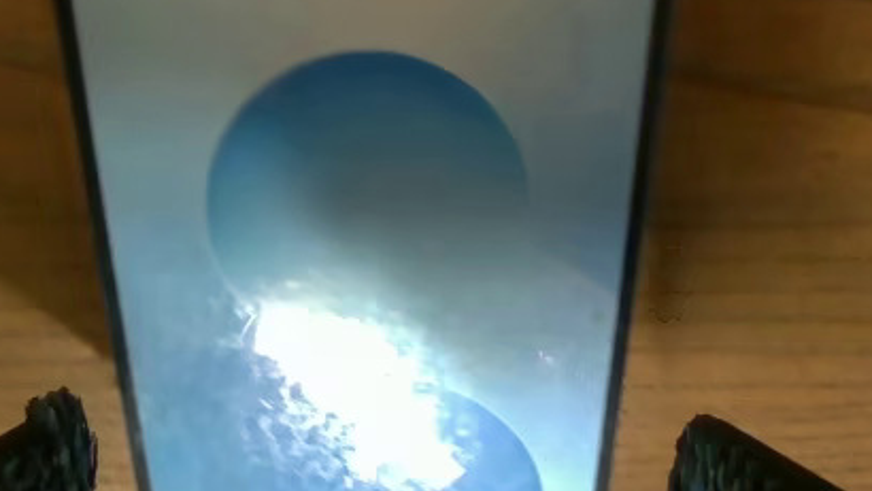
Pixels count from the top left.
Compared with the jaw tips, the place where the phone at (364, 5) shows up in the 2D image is higher.
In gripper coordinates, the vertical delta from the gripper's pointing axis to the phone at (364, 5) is 5.8 cm up.
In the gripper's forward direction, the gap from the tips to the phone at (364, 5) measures 1.7 cm.
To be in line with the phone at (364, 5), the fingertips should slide 0.1 cm to the left.
